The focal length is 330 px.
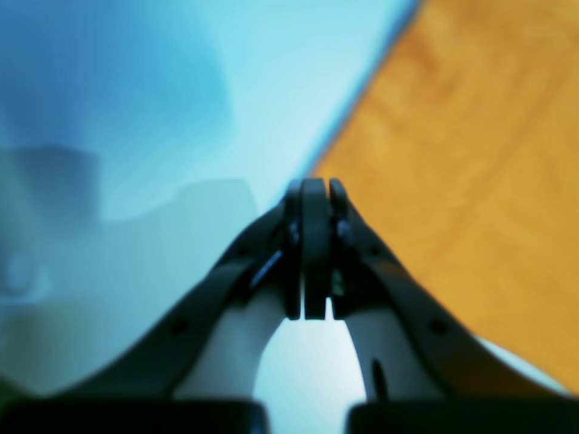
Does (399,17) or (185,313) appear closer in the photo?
(185,313)

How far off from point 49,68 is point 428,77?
0.189 m

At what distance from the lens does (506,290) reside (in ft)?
0.631

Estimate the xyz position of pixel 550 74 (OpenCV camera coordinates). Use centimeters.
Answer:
(15.4, -8.4, 18.2)

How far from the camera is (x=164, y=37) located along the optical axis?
0.534 feet

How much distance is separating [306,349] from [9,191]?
0.167 meters

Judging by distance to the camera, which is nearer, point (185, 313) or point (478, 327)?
point (185, 313)

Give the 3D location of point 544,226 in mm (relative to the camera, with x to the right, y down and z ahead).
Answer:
(157, 6, 190)

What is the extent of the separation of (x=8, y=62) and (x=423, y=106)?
203 mm

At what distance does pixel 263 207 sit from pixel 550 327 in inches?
7.86

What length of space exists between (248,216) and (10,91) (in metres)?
0.122

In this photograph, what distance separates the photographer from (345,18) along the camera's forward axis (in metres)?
0.170

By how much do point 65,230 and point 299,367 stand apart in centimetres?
14.0

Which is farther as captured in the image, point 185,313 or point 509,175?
point 509,175

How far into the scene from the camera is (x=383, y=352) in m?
0.074

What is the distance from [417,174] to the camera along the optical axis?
0.592 feet

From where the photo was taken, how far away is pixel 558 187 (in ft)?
0.618

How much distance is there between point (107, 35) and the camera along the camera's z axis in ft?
0.527

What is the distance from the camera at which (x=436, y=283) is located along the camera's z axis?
188 mm

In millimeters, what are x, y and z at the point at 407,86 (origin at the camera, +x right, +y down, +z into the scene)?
(65, -71, 176)

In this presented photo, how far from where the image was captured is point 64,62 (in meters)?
0.159
